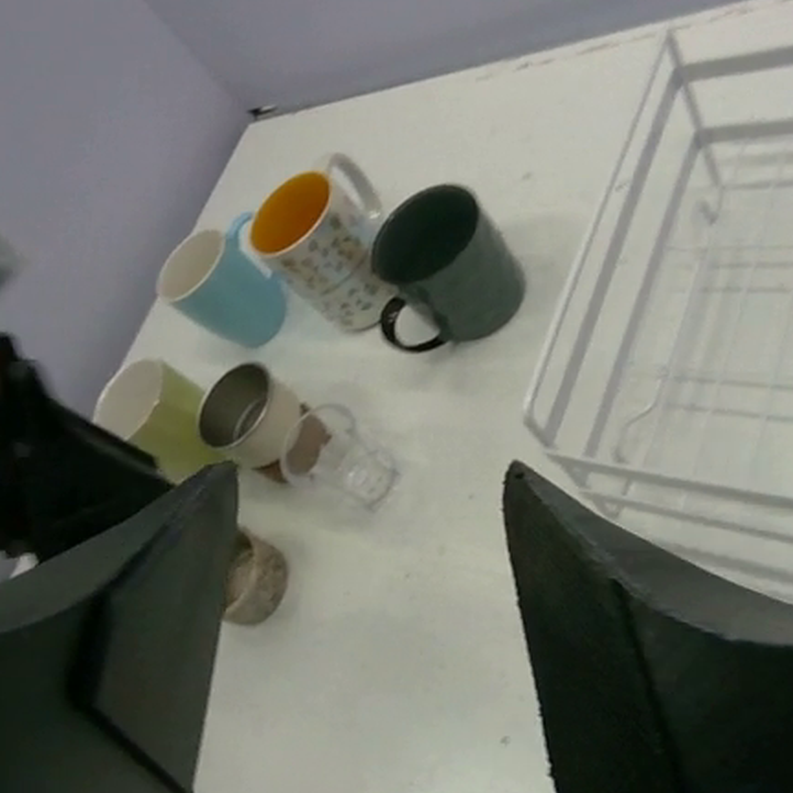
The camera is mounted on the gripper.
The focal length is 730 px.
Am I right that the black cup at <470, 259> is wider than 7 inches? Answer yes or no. no
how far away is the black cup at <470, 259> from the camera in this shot ~49.2 centimeters
